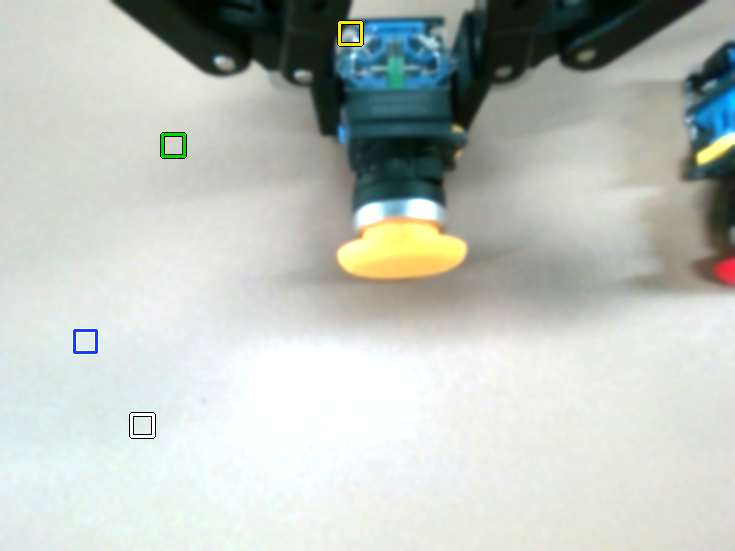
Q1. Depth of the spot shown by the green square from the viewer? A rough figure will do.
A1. about 17 cm

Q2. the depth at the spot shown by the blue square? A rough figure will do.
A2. about 16 cm

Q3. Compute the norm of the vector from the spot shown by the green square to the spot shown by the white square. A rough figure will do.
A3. about 11 cm

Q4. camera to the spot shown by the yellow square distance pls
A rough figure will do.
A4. about 14 cm

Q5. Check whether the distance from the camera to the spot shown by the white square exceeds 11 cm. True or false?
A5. true

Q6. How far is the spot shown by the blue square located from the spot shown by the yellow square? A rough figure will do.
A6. about 14 cm

